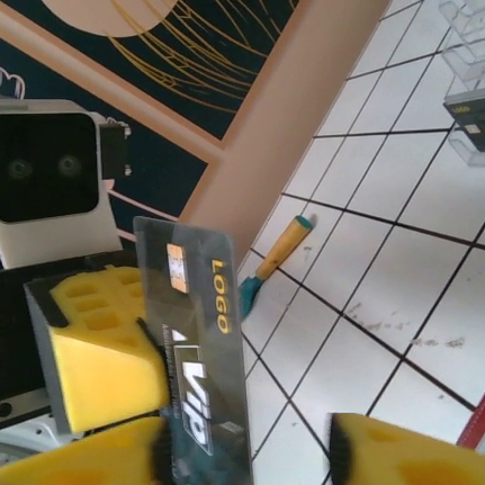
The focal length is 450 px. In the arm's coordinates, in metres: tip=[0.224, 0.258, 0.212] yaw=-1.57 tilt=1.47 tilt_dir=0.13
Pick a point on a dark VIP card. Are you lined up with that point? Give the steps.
Dark VIP card: at (197, 373)
Spot straight below the gripper: (250, 438)
Gap right in the picture ~ -0.007 m
Gap up in the picture ~ 0.018 m
Picture right, in the arm's axes = (cos(yaw), sin(yaw)) = (cos(-1.57), sin(-1.57)) = (0.001, -1.000)
Picture up, in the arm's axes = (-sin(yaw), cos(yaw)) = (1.000, 0.001)
Move = gap right * picture right + gap up * picture up = -0.007 * (0.001, -1.000) + 0.018 * (1.000, 0.001) = (0.018, 0.007) m
Target = tip + move = (0.224, 0.258) + (0.018, 0.007) = (0.242, 0.265) m
Distance to move = sqrt(0.018**2 + 0.007**2) = 0.019 m
Lined up (within 0.02 m)? 0.019 < 0.02, so yes
